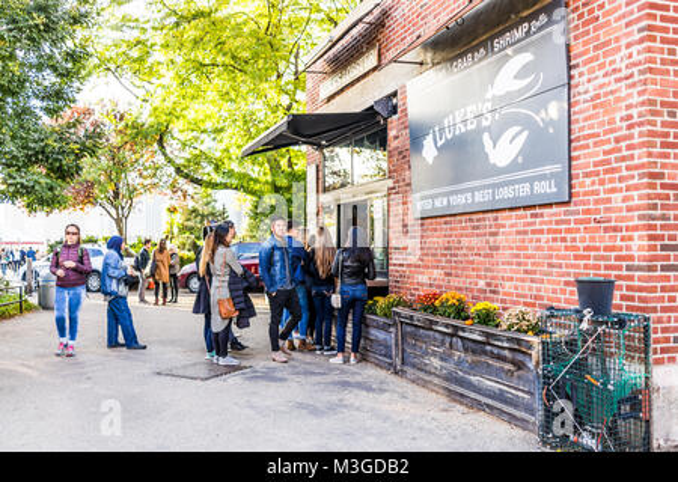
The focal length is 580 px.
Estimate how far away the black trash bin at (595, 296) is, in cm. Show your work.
Edge pixels: (575, 282), (615, 282)
Physical span ~ 30.1 cm
Apparent span = 615 - 575 = 40 px
Distance = focal length * physical span / apparent span = 580 * 30.1 / 40 = 436.4 cm
